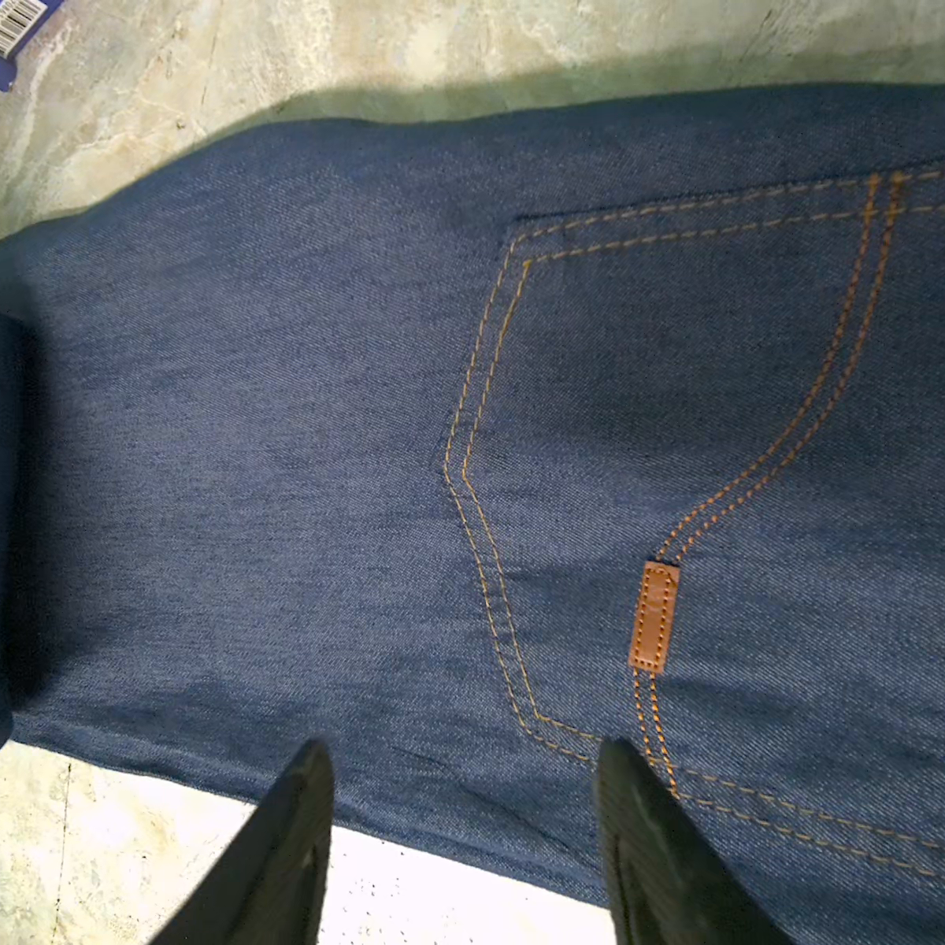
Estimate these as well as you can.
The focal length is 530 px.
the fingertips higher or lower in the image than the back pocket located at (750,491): Lower
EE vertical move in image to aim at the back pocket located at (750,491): Up
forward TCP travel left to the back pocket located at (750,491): 2.4 inches
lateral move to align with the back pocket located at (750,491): Right 3.1 inches
